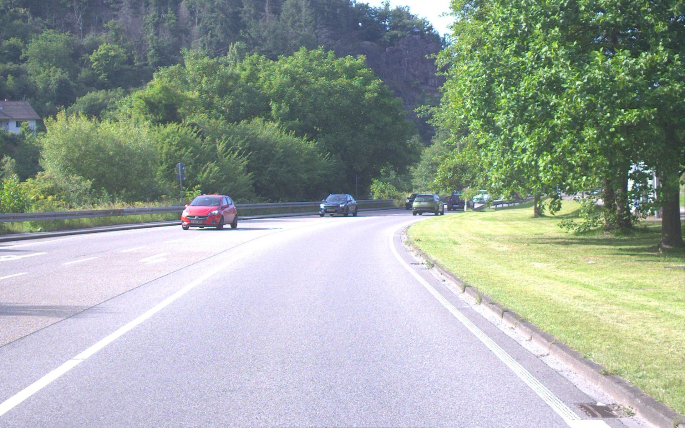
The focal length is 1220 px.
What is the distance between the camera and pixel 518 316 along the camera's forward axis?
14380mm

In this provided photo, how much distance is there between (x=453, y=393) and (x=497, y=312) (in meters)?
6.41

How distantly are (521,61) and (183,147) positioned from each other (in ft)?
160

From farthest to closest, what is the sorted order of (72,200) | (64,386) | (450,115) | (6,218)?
(72,200) → (6,218) → (450,115) → (64,386)

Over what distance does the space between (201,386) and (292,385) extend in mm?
731

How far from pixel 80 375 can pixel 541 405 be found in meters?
3.97

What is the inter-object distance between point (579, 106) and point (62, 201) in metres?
29.6

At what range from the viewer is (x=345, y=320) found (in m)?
15.1

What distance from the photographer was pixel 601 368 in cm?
1002

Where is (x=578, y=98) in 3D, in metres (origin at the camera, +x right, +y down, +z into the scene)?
(4.89, -2.27, 25.09)

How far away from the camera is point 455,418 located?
8.48 metres

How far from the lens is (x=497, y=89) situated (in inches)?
1105

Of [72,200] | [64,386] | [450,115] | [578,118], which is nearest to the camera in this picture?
[64,386]

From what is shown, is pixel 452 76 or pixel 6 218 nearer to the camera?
pixel 452 76

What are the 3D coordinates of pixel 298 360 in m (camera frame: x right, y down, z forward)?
(-0.38, 1.39, 11.29)

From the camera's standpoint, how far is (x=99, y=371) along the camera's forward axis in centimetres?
1060

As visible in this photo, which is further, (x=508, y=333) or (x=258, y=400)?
(x=508, y=333)

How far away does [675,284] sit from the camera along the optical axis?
19724 mm

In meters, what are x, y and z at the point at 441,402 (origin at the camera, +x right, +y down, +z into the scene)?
(0.75, 1.42, 9.08)

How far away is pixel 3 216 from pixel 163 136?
1383 inches

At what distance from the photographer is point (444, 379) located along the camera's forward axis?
10182 mm

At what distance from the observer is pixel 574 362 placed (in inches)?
419

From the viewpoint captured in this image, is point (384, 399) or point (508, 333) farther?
point (508, 333)
